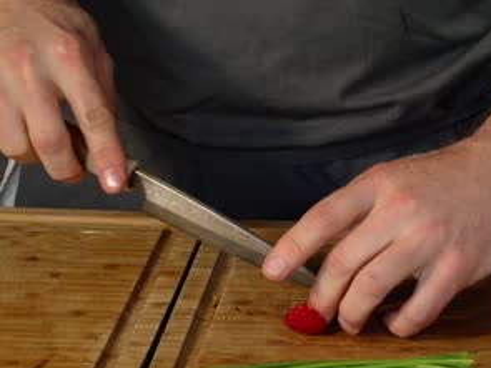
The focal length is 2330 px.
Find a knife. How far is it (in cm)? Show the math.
Pixel: (192, 213)
Edge pixels: (69, 129), (310, 285)
Size in pixels = sqrt((310 - 69)**2 + (285 - 129)**2) = 287 px
Real size ~ 17.7 cm
Depth = focal length * real size / size in pixels = 2330 * 17.7 / 287 = 143.7 cm
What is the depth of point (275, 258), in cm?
142.3
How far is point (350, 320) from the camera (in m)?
1.426
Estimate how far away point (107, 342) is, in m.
1.429
